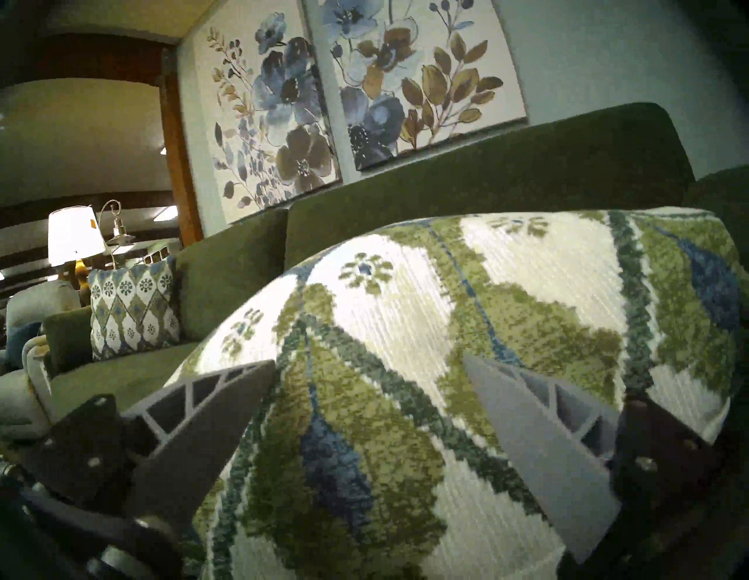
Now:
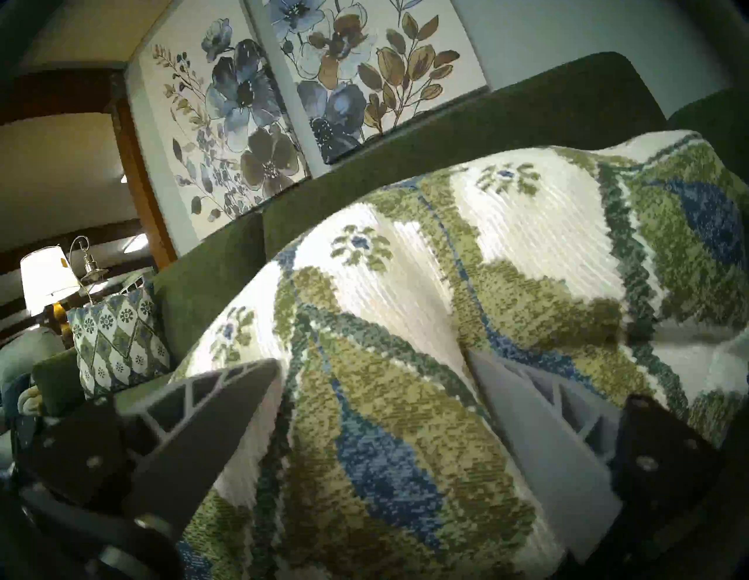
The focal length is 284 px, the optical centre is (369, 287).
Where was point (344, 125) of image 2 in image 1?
[381, 136]
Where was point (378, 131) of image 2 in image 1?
[412, 147]
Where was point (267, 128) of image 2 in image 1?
[307, 127]
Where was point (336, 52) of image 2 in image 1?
[383, 63]
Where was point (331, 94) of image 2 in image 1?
[372, 103]
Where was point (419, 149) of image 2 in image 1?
[445, 174]
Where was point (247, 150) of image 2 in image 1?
[285, 145]
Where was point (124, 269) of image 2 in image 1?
[151, 236]
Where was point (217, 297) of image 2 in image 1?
[232, 284]
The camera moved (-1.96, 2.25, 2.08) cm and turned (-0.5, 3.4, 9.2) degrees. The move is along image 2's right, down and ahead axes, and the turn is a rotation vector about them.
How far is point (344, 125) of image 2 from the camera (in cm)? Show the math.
Match in image 1: (381, 136)
Lens distortion: small
Corrected for the turn = (381, 136) rotated by (0.5, -3.4, -9.2) degrees = (340, 134)
Shift in y = 134 - 125 = 9 px, too small to triangulate
Estimated depth ≈ 96.8 cm
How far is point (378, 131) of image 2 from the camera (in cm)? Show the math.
Match in image 1: (412, 147)
Lens distortion: small
Corrected for the turn = (412, 147) rotated by (0.5, -3.4, -9.2) degrees = (372, 141)
Shift in y = 141 - 131 = 10 px
Pixels from centre = 141 - 287 = -146 px
Depth = (focal length × move down - pixels from centre × move ahead) / shift = (284 × 2.25 - (-146) × 2.08) / 10 = (639 - (-303.68)) / 10 = 942.68 / 10 = 94.3 cm
